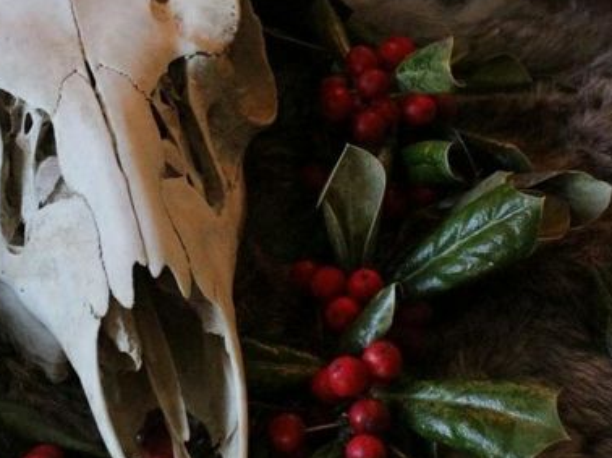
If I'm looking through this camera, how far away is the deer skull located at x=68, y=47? 773 millimeters
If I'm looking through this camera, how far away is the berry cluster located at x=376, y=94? 843 millimeters
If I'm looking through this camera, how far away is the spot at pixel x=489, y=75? 870 millimeters
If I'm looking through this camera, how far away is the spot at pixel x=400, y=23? 904 millimeters
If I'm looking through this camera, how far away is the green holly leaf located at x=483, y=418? 746 millimeters
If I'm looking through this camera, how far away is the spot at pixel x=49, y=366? 791 millimeters
